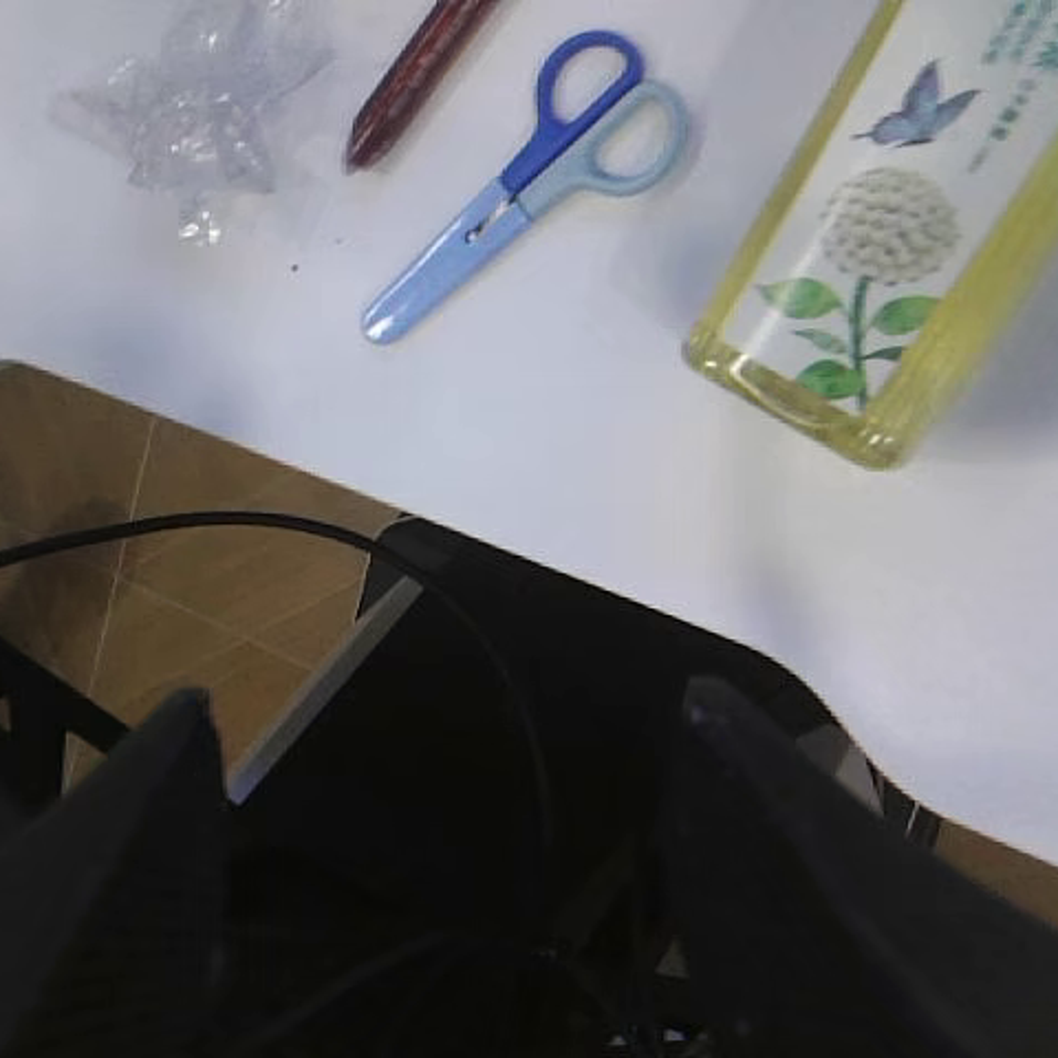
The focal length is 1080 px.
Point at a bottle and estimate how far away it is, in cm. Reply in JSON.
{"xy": [975, 120], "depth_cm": 23.2}
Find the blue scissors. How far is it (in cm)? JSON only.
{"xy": [558, 166], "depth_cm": 32.8}
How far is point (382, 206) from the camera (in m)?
0.363
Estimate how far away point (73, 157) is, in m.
0.419
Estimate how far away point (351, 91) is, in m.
0.365
